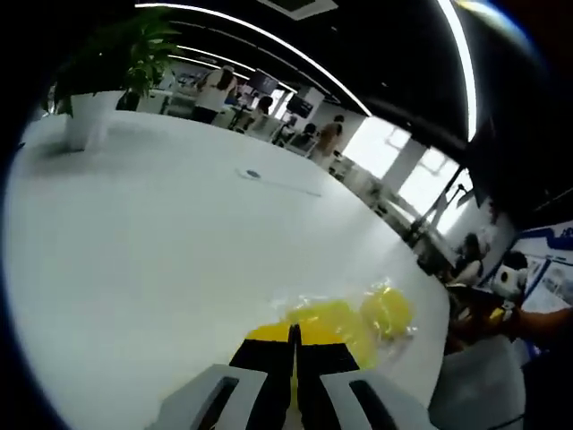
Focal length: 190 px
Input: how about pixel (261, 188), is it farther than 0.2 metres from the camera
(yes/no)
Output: yes
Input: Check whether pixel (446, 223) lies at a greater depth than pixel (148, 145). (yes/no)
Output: yes
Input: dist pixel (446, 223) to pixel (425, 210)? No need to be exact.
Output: Roughly 0.6 metres in a straight line.
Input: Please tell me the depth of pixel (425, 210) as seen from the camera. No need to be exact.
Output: It's 3.7 metres away.
